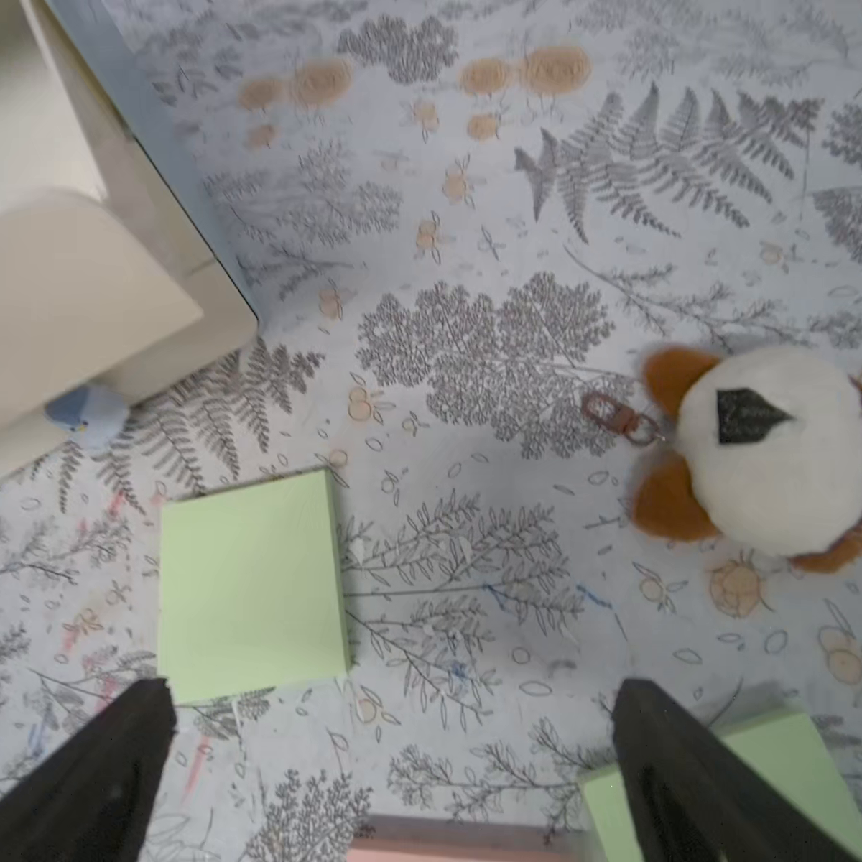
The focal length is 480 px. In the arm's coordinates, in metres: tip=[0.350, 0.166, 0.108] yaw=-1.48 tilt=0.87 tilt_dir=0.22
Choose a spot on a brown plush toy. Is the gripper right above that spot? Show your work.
Brown plush toy: at (794, 450)
Spot straight below the gripper: (432, 679)
Gap right in the picture: about 0.124 m
Gap up in the picture: about 0.068 m
Picture right, in the arm's axes = (cos(yaw), sin(yaw)) = (cos(-1.48), sin(-1.48)) = (0.091, -0.996)
Picture up, in the arm's axes = (-sin(yaw), cos(yaw)) = (0.996, 0.091)
Move = gap right * picture right + gap up * picture up = 0.124 * (0.091, -0.996) + 0.068 * (0.996, 0.091) = (0.079, -0.117) m
New position = tip + move = (0.350, 0.166) + (0.079, -0.117) = (0.429, 0.049) m
Distance to move = sqrt(0.079^2 + (-0.117)^2) = 0.141 m
Lined up (within 0.02 m)? 0.141 >= 0.02, so no
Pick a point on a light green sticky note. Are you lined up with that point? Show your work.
Light green sticky note: at (252, 630)
Spot straight below the gripper: (432, 679)
Gap right in the picture: about -0.074 m
Gap up in the picture: about 0.016 m
Picture right, in the arm's axes = (cos(yaw), sin(yaw)) = (cos(-1.48), sin(-1.48)) = (0.091, -0.996)
Picture up, in the arm's axes = (-sin(yaw), cos(yaw)) = (0.996, 0.091)
Move = gap right * picture right + gap up * picture up = -0.074 * (0.091, -0.996) + 0.016 * (0.996, 0.091) = (0.009, 0.075) m
New position = tip + move = (0.350, 0.166) + (0.009, 0.075) = (0.359, 0.241) m
Distance to move = sqrt(0.009^2 + 0.075^2) = 0.076 m
Lined up (within 0.02 m)? 0.076 >= 0.02, so no
